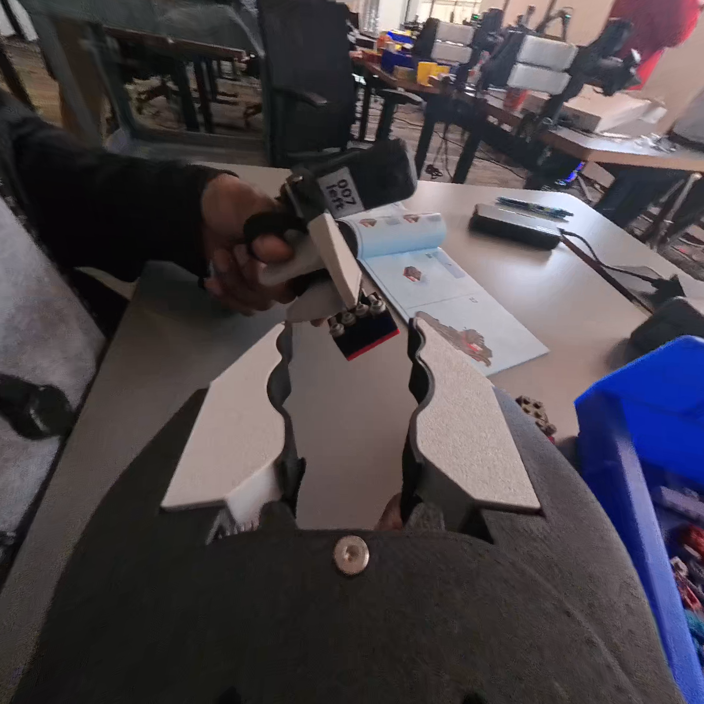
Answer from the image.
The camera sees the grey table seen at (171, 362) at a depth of 23.2 centimetres.
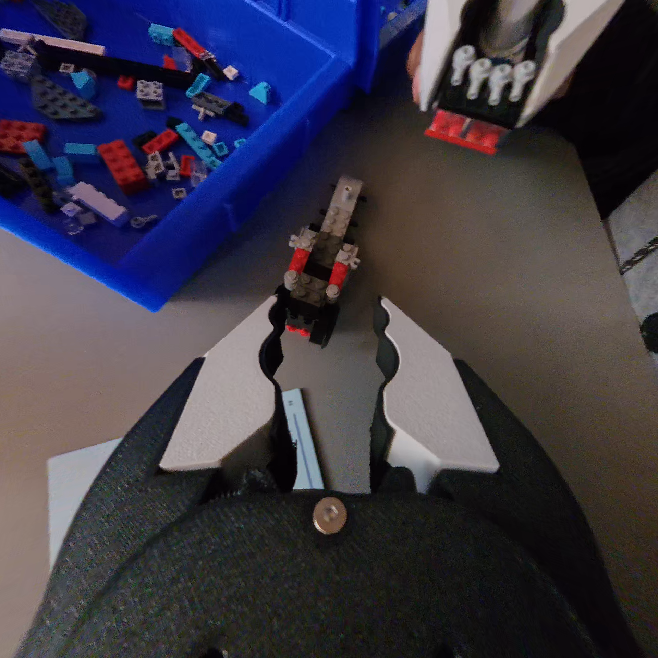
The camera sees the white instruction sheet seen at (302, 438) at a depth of 15.7 centimetres.
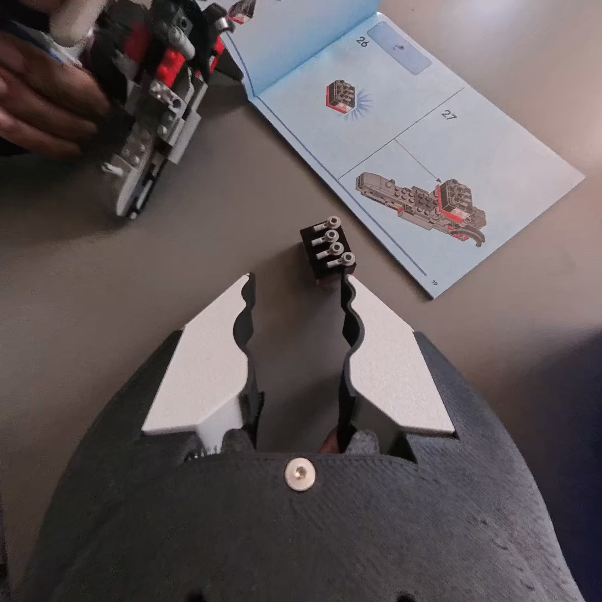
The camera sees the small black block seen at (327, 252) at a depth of 14.0 centimetres.
